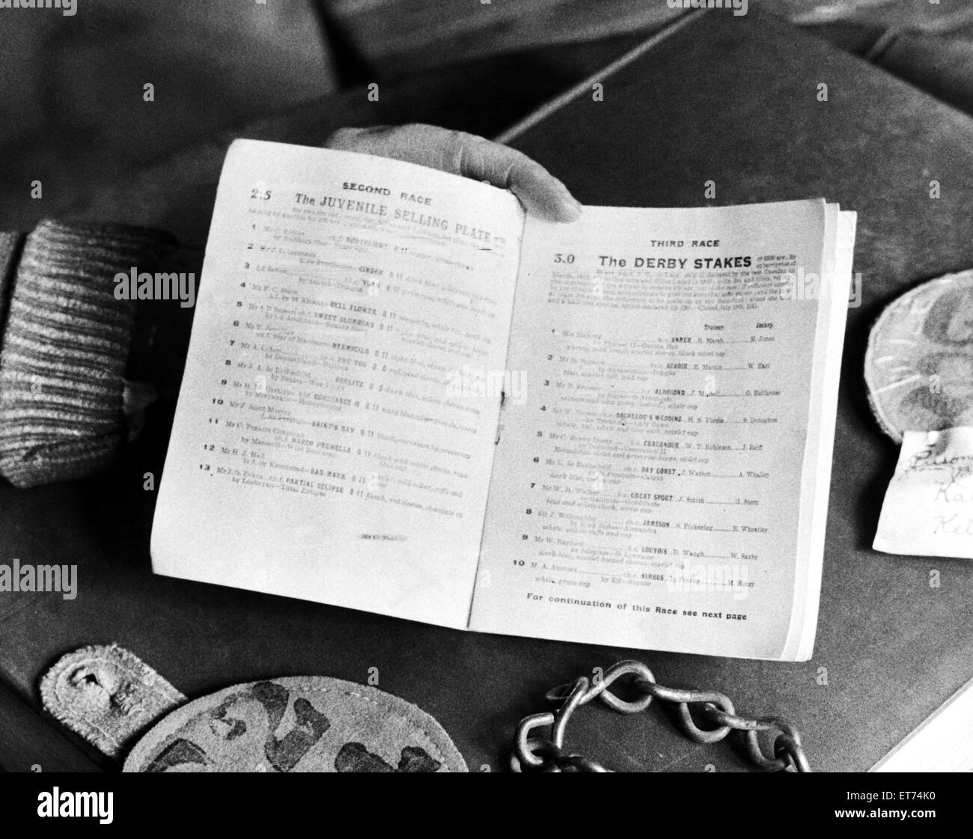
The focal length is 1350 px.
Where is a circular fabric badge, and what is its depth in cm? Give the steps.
Location: (297, 732)
Opposite edges: (136, 744), (443, 732)
Apparent size = sqrt((443 - 136)**2 + (744 - 732)**2) = 307 px
True size ~ 11.2 cm
Distance from the camera = focal length * true size / apparent size = 1350 * 11.2 / 307 = 49.3 cm
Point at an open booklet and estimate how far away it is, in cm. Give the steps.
Location: (512, 408)
Opposite edges: (185, 369), (828, 447)
Apparent size = sqrt((828 - 185)**2 + (447 - 369)**2) = 648 px
True size ~ 23.8 cm
Distance from the camera = focal length * true size / apparent size = 1350 * 23.8 / 648 = 49.6 cm
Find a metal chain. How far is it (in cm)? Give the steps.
Location: (650, 690)
Opposite edges: (522, 719), (798, 734)
Apparent size = sqrt((798 - 522)**2 + (734 - 719)**2) = 276 px
True size ~ 10.0 cm
Distance from the camera = focal length * true size / apparent size = 1350 * 10.0 / 276 = 48.9 cm
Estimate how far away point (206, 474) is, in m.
0.490
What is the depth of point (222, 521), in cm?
48.9
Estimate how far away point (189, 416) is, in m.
0.493
